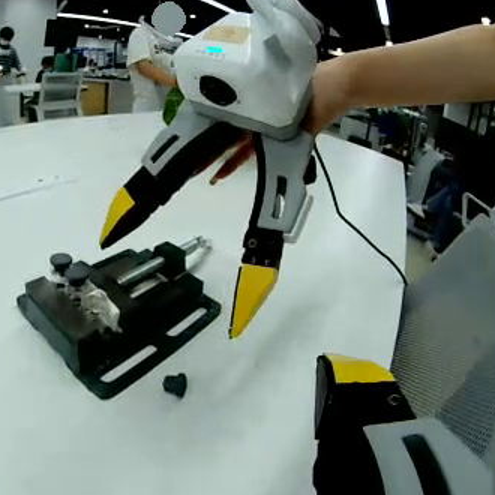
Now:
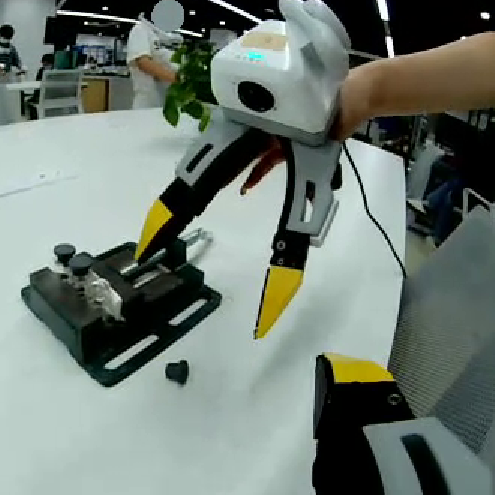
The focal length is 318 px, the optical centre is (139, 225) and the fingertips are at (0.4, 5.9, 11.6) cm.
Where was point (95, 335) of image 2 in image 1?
[91, 347]
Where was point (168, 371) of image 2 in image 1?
[166, 383]
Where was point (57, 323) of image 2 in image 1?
[53, 334]
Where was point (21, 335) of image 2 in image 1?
[17, 344]
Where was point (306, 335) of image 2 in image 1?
[305, 344]
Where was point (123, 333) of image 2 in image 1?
[120, 345]
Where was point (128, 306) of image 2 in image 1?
[125, 317]
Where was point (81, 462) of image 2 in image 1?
[77, 474]
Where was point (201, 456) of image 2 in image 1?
[198, 469]
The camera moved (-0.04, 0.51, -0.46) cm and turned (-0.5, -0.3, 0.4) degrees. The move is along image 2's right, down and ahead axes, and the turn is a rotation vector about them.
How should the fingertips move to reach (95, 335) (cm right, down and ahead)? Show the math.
Match in image 1: (91, 347)
Lens distortion: small
With the camera's turn undone = (91, 347) rotated by (0.5, 0.3, -0.4) degrees = (94, 344)
Parallax in y = 344 − 335 = 9 px, too small to triangulate
Depth ≈ 21.7 cm
Right of the camera ≈ -3.2 cm
Down from the camera ≈ 7.9 cm
Offset = (right, down, depth) − fingertips = (-3.2, 7.9, 21.7) − (0.4, 5.9, 11.6) = (-3.6, 2.0, 10.1) cm
Would closing now pinch that exact spot? no
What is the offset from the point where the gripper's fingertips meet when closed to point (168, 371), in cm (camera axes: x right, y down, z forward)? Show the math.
Match in image 1: (166, 383)
Lens distortion: too large to triangulate
Depth ≈ 21.4 cm
Right of the camera ≈ 2.1 cm
Down from the camera ≈ 10.6 cm
Offset = (right, down, depth) − fingertips = (2.1, 10.6, 21.4) − (0.4, 5.9, 11.6) = (1.7, 4.7, 9.8) cm
Would closing now pinch that exact spot? no
